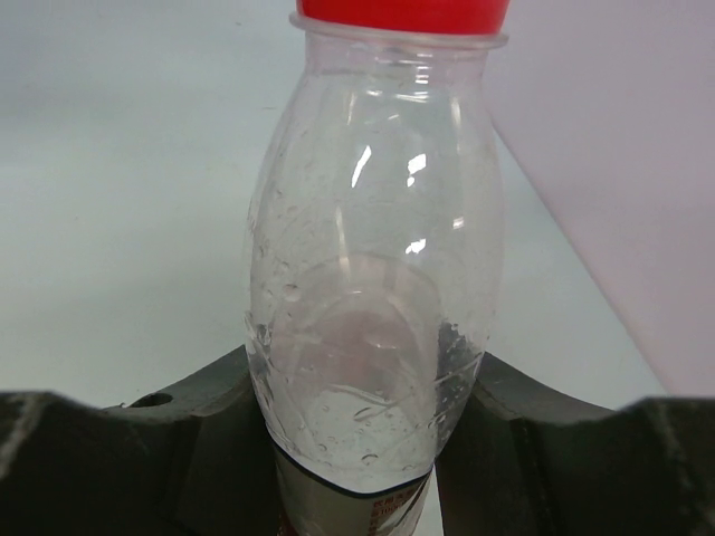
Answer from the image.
(1) please estimate depth for the spot at pixel (502,290)
I need it in inches. A rough figure will do.
Solution: 21 inches
(2) Report the depth value at the spot at pixel (132,142). I need it in inches. A rough figure will do.
Solution: 15 inches
(3) i need the depth for the spot at pixel (82,219)
I need it in inches. A rough figure will do.
Solution: 13 inches
(4) I'm wondering how far the spot at pixel (623,487) is from the spot at pixel (559,96). I need it in inches. A rough figure will do.
Solution: 27 inches
(5) For this image, determine the depth of the spot at pixel (249,260). I need it in inches. A rough figure will do.
Solution: 15 inches
(6) How far back from the spot at pixel (623,487) is the spot at pixel (261,418) along the optical axis, in inches? A rough figure will do.
Solution: 2 inches
(7) How far from the spot at pixel (132,142) is the spot at pixel (502,290), in inches? A rough figure will do.
Solution: 17 inches
